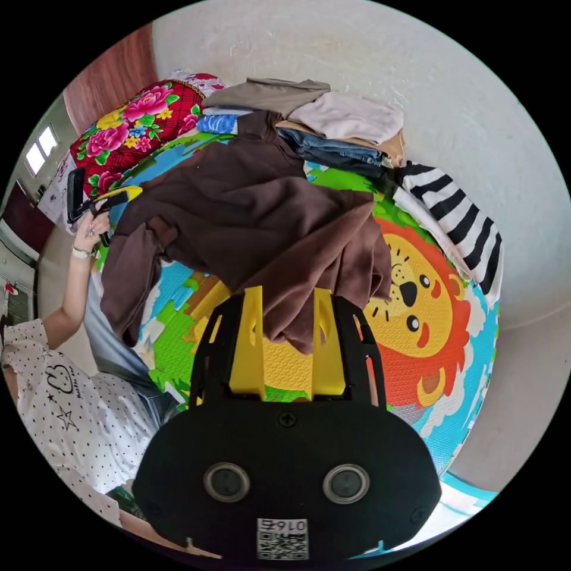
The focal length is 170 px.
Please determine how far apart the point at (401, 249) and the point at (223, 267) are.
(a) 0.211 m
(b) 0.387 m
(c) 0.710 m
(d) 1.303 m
b
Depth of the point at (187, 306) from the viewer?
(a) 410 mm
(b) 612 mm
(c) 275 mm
c
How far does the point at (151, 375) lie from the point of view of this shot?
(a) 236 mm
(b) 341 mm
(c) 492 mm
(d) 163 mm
a
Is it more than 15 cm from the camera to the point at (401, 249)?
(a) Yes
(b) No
a
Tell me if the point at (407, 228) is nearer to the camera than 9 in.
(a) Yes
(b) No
b
